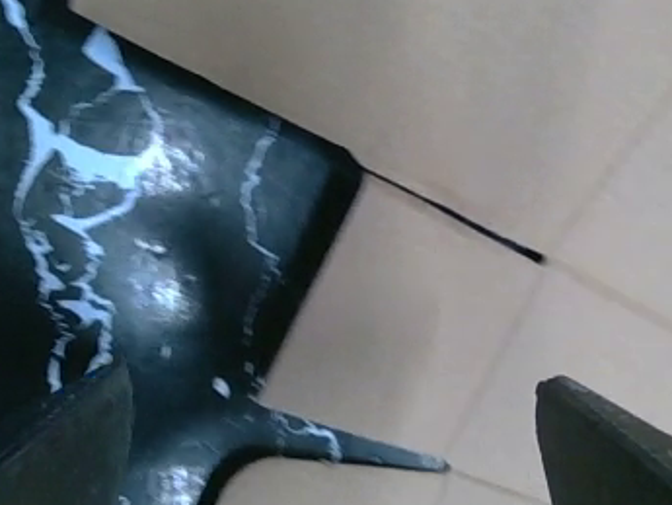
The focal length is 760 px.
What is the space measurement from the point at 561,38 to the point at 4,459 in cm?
15.2

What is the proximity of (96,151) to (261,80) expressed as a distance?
0.121ft

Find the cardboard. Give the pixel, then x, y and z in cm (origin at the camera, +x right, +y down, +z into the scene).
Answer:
(657, 110), at (8.3, -3.7, 19.7)

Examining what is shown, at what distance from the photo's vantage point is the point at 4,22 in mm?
142

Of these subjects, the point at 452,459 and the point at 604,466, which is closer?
the point at 604,466

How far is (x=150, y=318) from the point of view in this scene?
15.9 cm

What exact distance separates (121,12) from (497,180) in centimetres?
9.1

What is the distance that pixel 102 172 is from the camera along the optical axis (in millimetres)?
152

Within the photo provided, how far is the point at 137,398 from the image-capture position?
0.159 meters

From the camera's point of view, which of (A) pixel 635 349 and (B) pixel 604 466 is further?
(A) pixel 635 349

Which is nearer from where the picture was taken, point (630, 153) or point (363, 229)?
point (363, 229)

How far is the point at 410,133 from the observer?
17.3 centimetres

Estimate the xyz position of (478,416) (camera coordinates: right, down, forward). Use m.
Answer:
(0.037, 0.042, 0.193)

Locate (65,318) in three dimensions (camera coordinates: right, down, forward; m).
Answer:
(-0.054, 0.013, 0.152)

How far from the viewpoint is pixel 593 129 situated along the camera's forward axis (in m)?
0.190

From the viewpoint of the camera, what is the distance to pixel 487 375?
0.191 m

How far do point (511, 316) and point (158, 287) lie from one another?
8.8 centimetres

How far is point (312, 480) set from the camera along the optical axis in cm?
17.7
